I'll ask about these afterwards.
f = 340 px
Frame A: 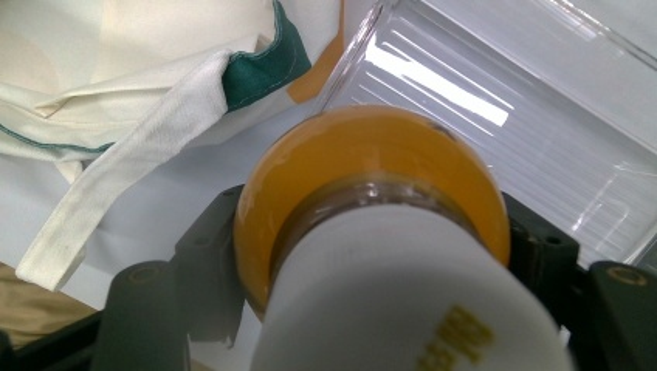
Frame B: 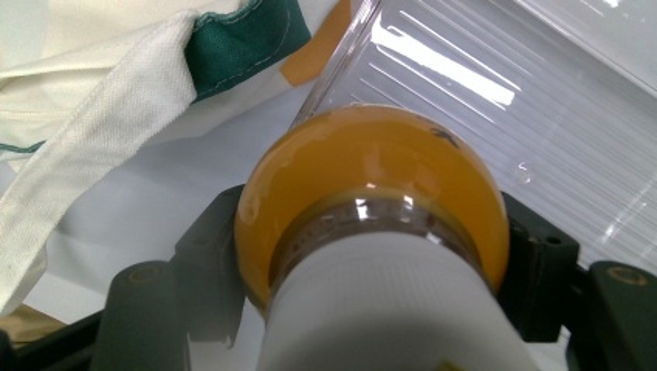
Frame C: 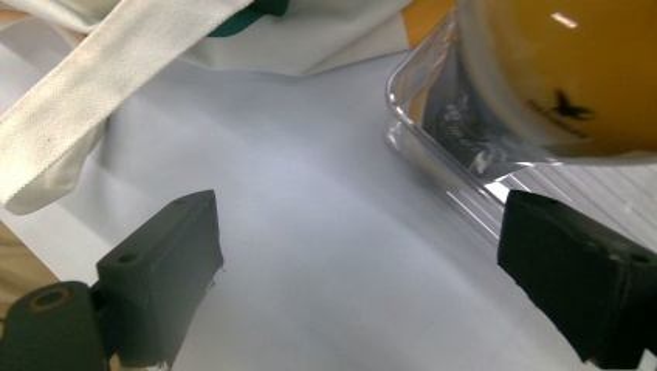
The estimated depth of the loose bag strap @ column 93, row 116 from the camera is 5.3 in.
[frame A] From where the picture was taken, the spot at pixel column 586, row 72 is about 9.2 in away.
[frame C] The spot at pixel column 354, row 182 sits 7.5 in from the camera.
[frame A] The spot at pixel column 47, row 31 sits 9.7 in from the camera.
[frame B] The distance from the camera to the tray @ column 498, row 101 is 7.9 in.
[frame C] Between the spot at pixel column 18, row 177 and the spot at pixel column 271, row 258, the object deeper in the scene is the spot at pixel column 271, row 258.
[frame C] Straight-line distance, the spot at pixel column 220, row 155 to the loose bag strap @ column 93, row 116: 2.8 in.
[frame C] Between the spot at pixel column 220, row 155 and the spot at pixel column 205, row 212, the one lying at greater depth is the spot at pixel column 220, row 155.
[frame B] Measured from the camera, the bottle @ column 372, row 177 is 2.8 in away.
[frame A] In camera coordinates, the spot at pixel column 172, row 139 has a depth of 6.4 in.
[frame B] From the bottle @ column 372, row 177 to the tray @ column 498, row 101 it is 6.5 in.
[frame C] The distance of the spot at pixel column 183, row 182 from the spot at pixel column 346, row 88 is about 4.3 in.
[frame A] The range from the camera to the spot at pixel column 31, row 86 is 10.0 in.
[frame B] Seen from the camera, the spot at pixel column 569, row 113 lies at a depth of 7.9 in.
